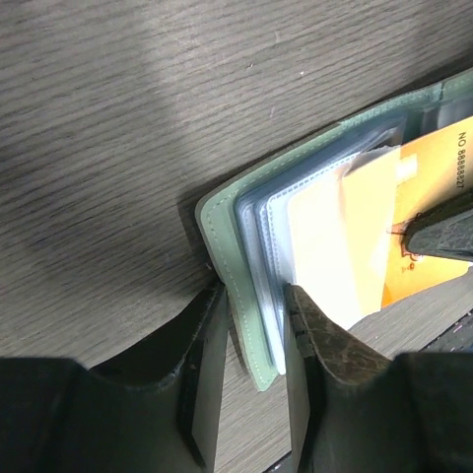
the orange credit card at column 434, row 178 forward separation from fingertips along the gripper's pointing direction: 3.5 centimetres
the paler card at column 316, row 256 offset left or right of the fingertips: 2.4 centimetres right
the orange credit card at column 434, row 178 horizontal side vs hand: right
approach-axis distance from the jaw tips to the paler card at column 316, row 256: 1.2 centimetres
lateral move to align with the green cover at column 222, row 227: 0.8 centimetres left
